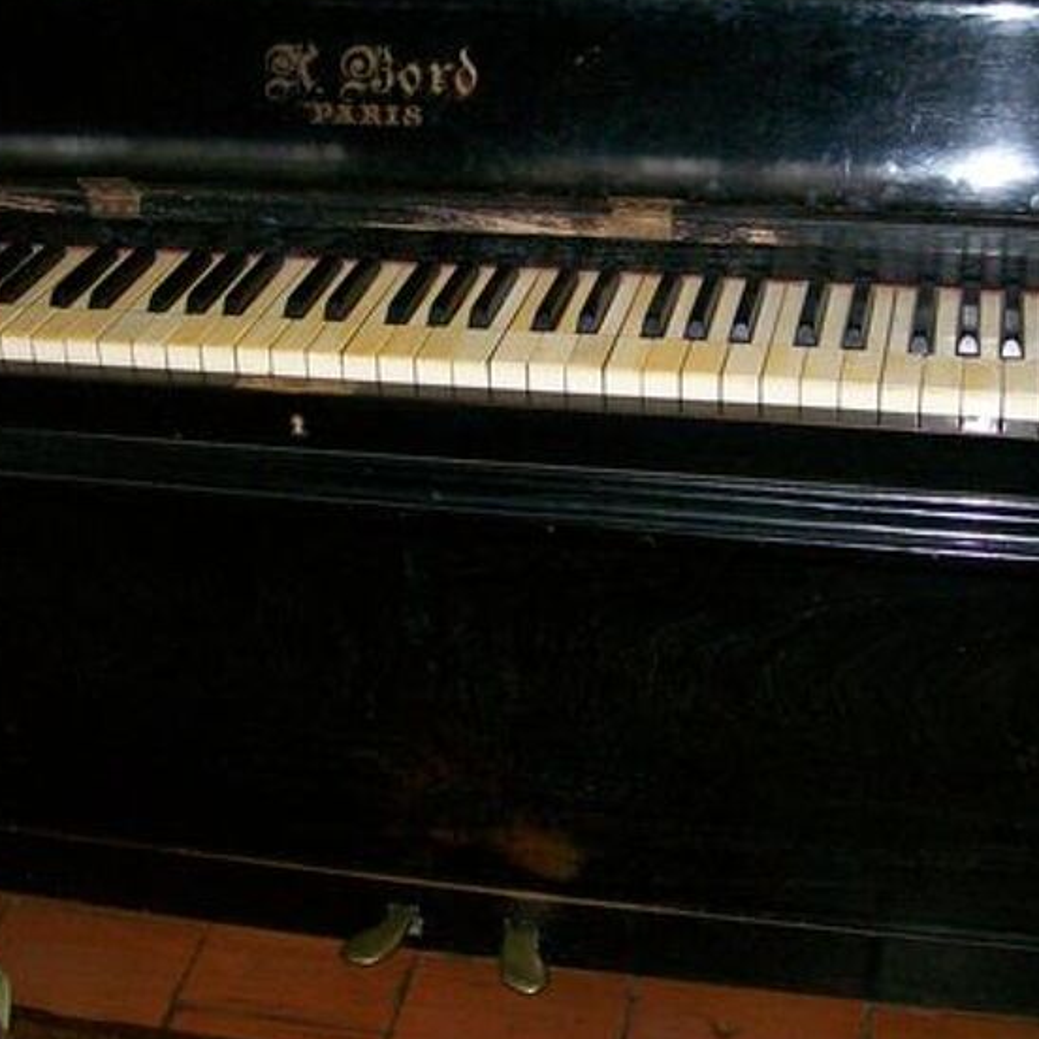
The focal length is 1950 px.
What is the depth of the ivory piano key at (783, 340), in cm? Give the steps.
Opposite edges: (789, 281), (779, 407)
Actual span: about 7.8 cm
Span in pixels = sqrt((789 - 779)^2 + (407 - 281)^2) = 126 px
Depth = focal length * actual span / span in pixels = 1950 * 7.8 / 126 = 120.7 cm
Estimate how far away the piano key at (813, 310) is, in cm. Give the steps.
Opposite edges: (819, 281), (805, 348)
Actual span: about 4.3 cm
Span in pixels = sqrt((819 - 805)^2 + (348 - 281)^2) = 68 px
Depth = focal length * actual span / span in pixels = 1950 * 4.3 / 68 = 123.3 cm
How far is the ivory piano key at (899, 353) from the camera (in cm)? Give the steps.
Opposite edges: (912, 287), (896, 415)
Actual span: about 7.9 cm
Span in pixels = sqrt((912 - 896)^2 + (415 - 287)^2) = 129 px
Depth = focal length * actual span / span in pixels = 1950 * 7.9 / 129 = 119.4 cm
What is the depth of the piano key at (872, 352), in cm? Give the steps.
Opposite edges: (875, 284), (857, 412)
Actual span: about 7.9 cm
Span in pixels = sqrt((875 - 857)^2 + (412 - 284)^2) = 129 px
Depth = focal length * actual span / span in pixels = 1950 * 7.9 / 129 = 119.4 cm
